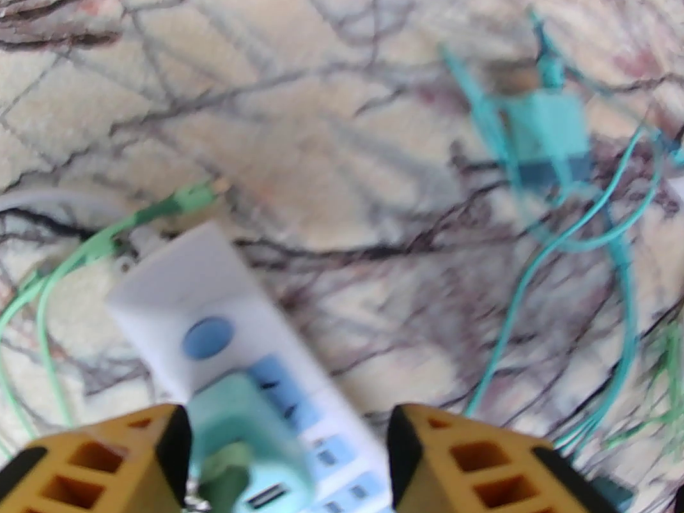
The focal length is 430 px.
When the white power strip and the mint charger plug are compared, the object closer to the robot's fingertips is the mint charger plug.
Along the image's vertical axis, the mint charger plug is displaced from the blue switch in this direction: down.
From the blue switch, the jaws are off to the right as seen in the photo.
